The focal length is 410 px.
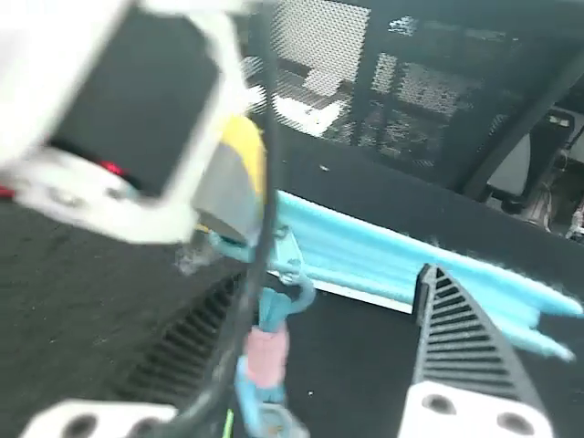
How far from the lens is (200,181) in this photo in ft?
0.367

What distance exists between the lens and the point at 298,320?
0.296 meters

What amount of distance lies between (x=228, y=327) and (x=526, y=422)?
6.7cm

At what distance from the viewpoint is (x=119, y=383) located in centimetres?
8.1

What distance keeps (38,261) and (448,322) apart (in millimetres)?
314

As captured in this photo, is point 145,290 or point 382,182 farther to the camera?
point 382,182

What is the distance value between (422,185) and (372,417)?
9.82 inches

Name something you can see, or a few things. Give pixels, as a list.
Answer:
- pouch (383, 260)

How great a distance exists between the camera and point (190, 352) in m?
0.094

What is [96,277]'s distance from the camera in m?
0.307

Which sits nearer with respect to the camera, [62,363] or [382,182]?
[62,363]

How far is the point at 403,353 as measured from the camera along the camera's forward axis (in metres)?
0.286

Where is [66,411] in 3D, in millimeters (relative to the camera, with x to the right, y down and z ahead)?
(-41, 34, 72)

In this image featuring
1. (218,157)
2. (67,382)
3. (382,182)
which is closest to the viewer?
(218,157)

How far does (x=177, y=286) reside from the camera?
0.309 metres

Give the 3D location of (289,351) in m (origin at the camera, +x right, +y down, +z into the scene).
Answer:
(-0.007, 0.090, 0.278)

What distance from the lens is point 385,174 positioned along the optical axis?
0.436 meters

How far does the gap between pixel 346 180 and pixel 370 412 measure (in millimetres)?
232
